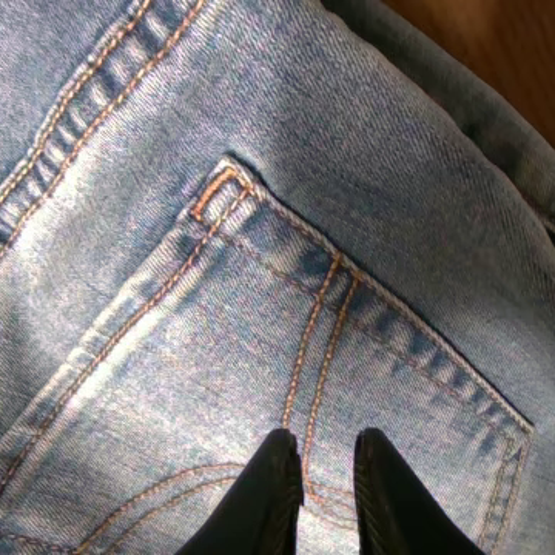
In this image, the depth of the denim near [211, 228] is roughly 4.1 inches.
The distance from the camera to the stitched back pocket near [250, 339] is 4.6 inches.
To be in line with the denim near [211, 228], the fingertips should slide 0.9 inches left.
In the gripper frame, the vertical correction needed to align with the stitched back pocket near [250, 339] is 0.3 inches up.
Taken left-right from the claw, the stitched back pocket near [250, 339] is located 0.7 inches left.
From the wrist cam's viewpoint, getting the tool on the denim near [211, 228] means going up.
